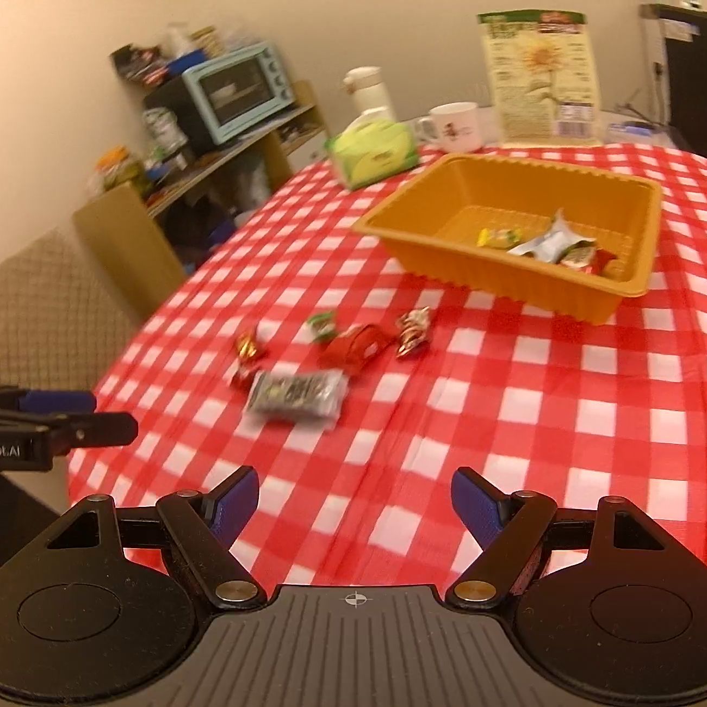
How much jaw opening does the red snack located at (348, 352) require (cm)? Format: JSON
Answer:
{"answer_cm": 3.1}
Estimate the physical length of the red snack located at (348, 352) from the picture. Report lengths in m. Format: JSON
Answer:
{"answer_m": 0.055}
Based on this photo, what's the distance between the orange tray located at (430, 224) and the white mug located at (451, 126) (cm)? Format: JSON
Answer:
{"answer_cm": 28.4}
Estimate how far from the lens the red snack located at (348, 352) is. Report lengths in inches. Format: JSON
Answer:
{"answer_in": 13.0}
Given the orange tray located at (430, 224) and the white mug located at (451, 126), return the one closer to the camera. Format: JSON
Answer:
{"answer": "orange tray"}
